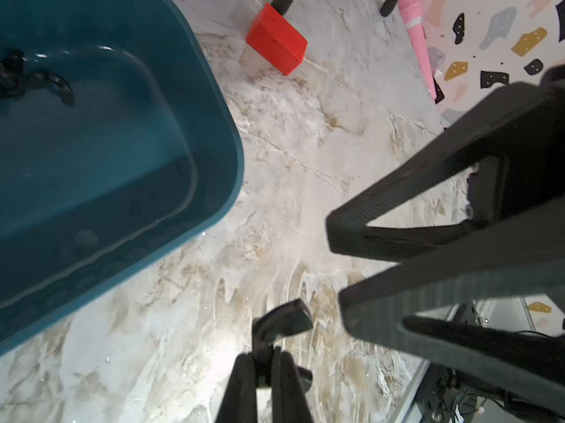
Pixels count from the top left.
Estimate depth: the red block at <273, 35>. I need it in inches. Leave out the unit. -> 10.9
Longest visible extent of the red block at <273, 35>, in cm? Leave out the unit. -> 5.9
